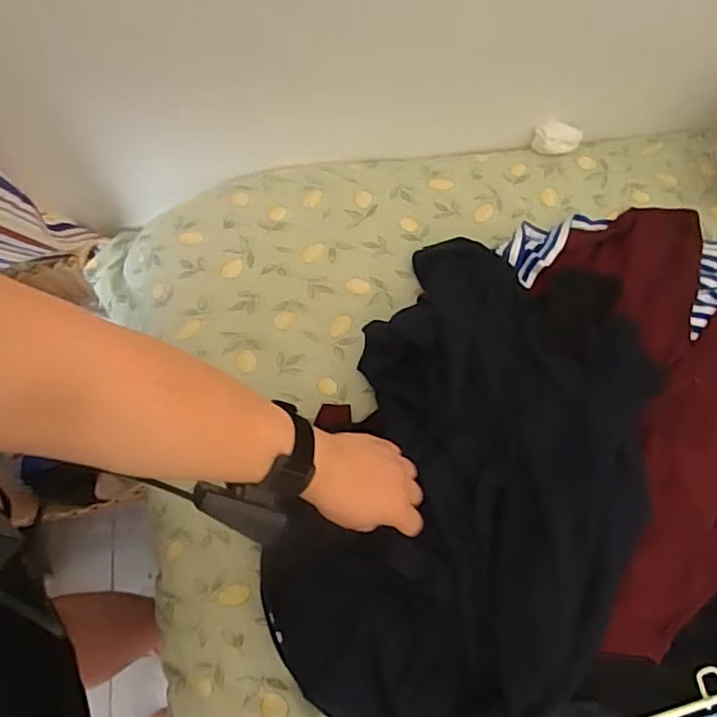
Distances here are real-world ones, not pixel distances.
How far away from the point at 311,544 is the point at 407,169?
0.476 m

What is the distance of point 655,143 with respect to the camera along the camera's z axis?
0.725m

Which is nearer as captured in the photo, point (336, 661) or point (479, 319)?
point (336, 661)

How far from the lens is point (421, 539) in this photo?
0.500 m

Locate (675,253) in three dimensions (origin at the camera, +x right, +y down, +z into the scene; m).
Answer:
(0.365, -0.120, 0.639)

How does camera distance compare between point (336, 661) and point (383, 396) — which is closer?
point (336, 661)

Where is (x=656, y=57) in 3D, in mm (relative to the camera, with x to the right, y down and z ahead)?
(294, -296, 556)

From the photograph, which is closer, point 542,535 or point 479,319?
point 542,535

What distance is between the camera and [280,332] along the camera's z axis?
2.123 ft

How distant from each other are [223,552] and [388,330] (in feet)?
0.922

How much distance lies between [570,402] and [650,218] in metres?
0.285

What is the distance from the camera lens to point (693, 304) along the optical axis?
0.614m

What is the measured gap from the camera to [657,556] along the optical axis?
1.619 ft

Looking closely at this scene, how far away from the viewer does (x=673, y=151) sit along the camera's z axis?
0.713m

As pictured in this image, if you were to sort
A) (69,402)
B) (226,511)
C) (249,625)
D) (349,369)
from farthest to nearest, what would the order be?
(349,369)
(249,625)
(226,511)
(69,402)

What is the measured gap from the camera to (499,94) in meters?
0.594

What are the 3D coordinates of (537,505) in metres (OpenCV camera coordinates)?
(0.162, 0.133, 0.497)

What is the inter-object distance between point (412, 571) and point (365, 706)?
115 millimetres

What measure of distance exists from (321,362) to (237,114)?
0.275m

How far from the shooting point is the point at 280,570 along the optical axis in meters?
0.511

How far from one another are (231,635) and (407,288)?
410 millimetres

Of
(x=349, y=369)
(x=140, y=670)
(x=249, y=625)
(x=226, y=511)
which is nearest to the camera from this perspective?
(x=226, y=511)

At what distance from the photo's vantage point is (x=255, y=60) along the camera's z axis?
1.769ft
